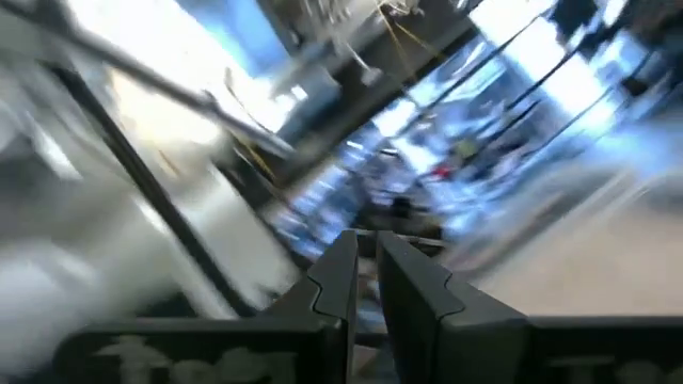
Say how far pixel (490, 309) is from pixel (582, 80). In m, please. Format: JSON Answer: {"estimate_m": 3.51}
Which is closer to where the photo was taken from, pixel (490, 309) or pixel (495, 42)? Format: JSON Answer: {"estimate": "pixel (490, 309)"}
Based on this photo, what's the distance between pixel (379, 69) and pixel (571, 56) (m)? Format: JSON Answer: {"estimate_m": 1.60}
Please tell me the depth of pixel (545, 25) as seen from the camera. In m, please. Format: JSON Answer: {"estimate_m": 2.89}
So how far away from us is pixel (379, 69) in this picture (m)? Format: JSON Answer: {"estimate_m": 2.80}
quick q: pixel (571, 56) under 4 m from the cam? Format: JSON Answer: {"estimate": true}
